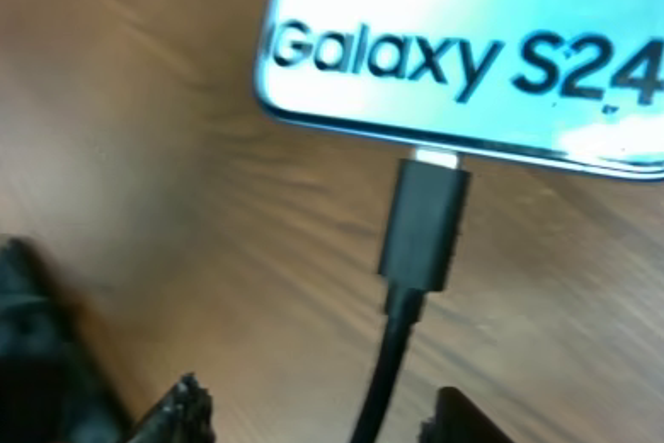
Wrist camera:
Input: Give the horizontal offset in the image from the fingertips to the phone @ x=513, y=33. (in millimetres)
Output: right 26
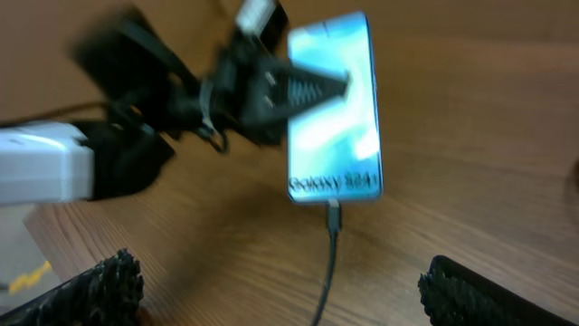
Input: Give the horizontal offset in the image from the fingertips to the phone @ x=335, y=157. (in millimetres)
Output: right 36
